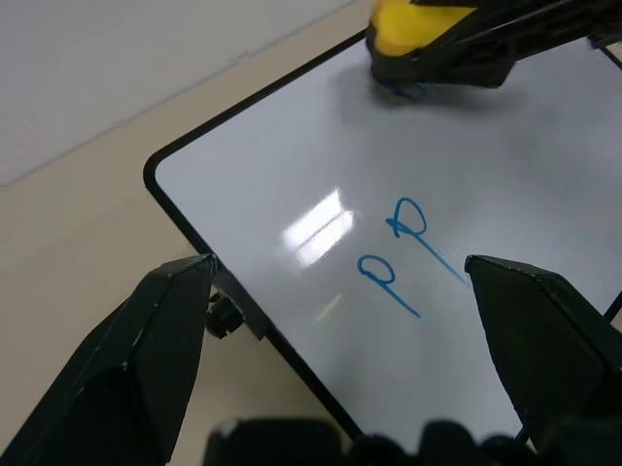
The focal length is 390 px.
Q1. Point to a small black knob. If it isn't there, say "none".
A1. x=223, y=315

